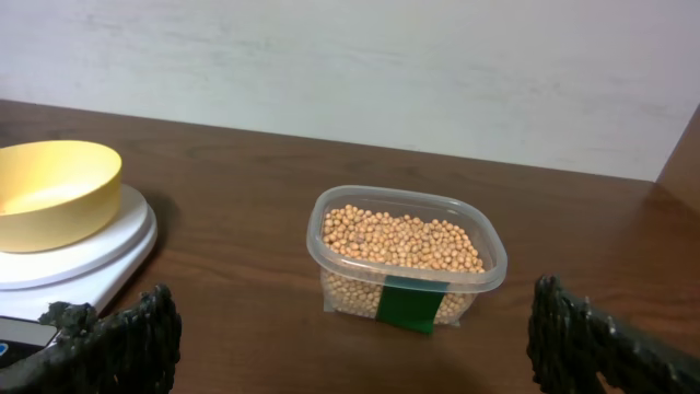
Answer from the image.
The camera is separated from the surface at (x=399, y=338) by 0.287 m.
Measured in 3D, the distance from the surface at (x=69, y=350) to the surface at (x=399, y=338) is 0.256 m.
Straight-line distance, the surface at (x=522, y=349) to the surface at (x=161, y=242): 0.346 m.
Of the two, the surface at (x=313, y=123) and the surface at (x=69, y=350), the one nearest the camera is the surface at (x=69, y=350).
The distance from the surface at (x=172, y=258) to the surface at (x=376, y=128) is 0.391 m.
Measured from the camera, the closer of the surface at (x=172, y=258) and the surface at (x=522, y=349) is the surface at (x=522, y=349).
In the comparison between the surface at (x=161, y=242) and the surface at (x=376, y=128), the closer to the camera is the surface at (x=161, y=242).
